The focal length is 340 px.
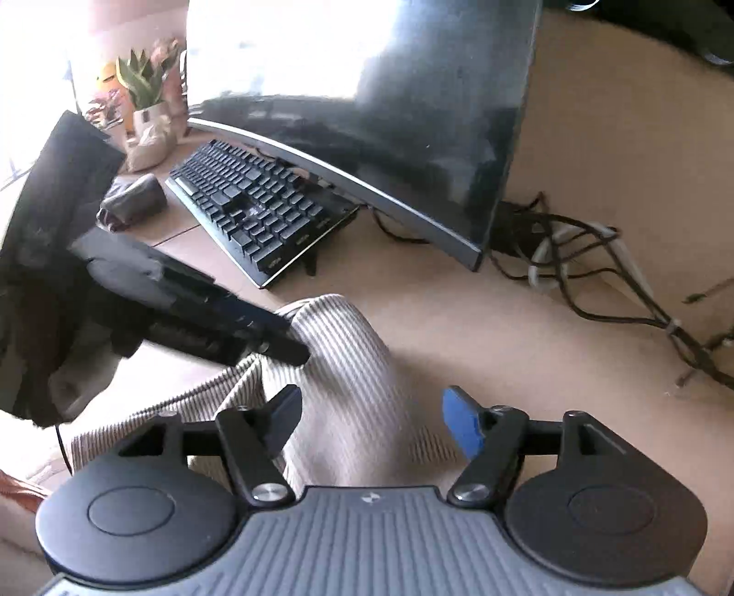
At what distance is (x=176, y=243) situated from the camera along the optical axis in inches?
13.33

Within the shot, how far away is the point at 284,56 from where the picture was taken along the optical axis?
0.927 ft

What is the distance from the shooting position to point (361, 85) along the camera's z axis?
0.234m

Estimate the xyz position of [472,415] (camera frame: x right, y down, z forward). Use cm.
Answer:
(3.2, 3.2, 9.7)

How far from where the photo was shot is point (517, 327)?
0.279 meters

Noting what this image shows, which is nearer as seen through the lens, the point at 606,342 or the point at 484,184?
the point at 484,184

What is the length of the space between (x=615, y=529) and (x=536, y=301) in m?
0.292

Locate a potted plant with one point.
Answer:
[147, 110]

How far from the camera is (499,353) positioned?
25.7 cm

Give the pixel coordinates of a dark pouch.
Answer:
(136, 200)

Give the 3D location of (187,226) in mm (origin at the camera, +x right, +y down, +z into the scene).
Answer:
(-213, -99, 363)

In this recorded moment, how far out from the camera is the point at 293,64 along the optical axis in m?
0.279

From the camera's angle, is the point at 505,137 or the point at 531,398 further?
the point at 531,398

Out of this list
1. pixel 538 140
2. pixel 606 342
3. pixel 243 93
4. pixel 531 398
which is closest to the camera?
pixel 531 398

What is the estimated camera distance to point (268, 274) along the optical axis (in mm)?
279

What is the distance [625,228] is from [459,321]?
0.693ft

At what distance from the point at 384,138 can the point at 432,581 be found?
267 millimetres

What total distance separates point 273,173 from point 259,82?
0.123m

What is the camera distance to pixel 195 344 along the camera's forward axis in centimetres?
12.3
